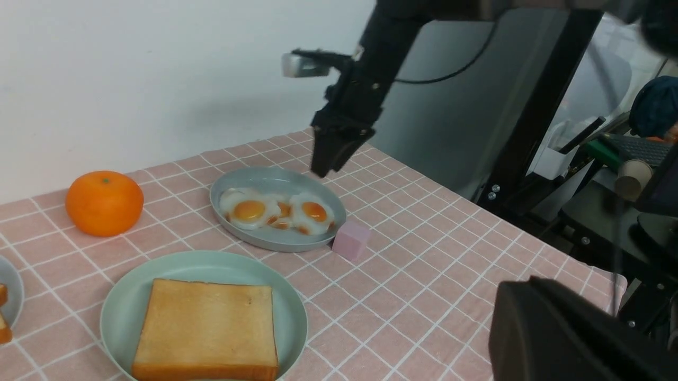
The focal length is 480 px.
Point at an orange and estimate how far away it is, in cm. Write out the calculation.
Position in the image: (104, 196)
Edges: (104, 171), (104, 236)
Apparent span = 236 - 171 = 65 px
Physical span ~ 7.2 cm
Distance from the camera = focal length * physical span / apparent span = 480 * 7.2 / 65 = 53.2 cm
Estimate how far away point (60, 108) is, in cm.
53.4
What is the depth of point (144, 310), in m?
0.464
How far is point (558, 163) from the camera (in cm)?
127.1
